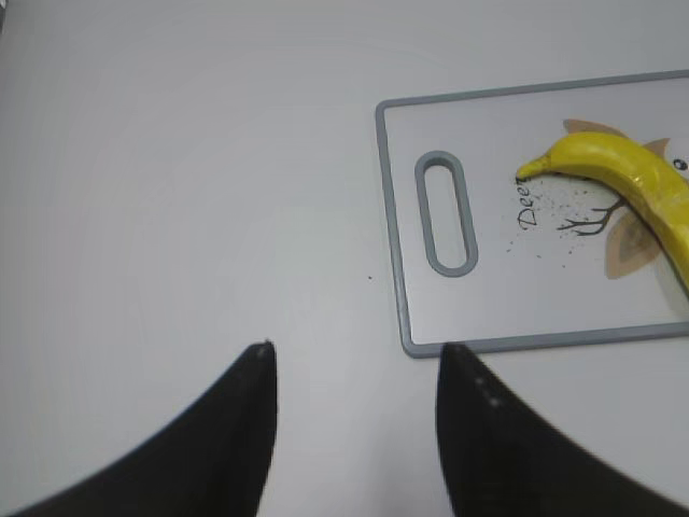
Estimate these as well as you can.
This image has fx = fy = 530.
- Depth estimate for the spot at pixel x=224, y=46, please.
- 50.4 cm
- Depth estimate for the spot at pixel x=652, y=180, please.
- 38.3 cm
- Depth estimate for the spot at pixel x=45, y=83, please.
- 50.8 cm
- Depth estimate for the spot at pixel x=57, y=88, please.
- 50.5 cm
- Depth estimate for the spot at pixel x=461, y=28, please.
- 48.6 cm
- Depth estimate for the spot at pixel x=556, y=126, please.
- 43.8 cm
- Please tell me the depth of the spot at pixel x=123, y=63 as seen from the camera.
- 50.8 cm
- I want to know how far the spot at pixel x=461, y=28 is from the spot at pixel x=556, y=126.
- 13.0 cm
